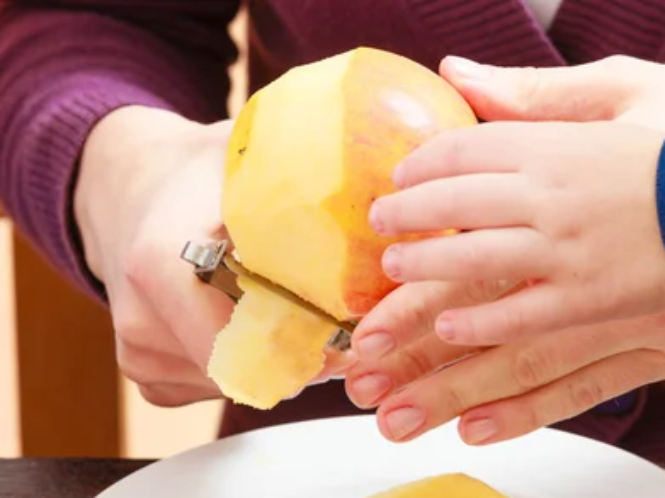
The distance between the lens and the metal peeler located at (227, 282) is 0.684 meters.
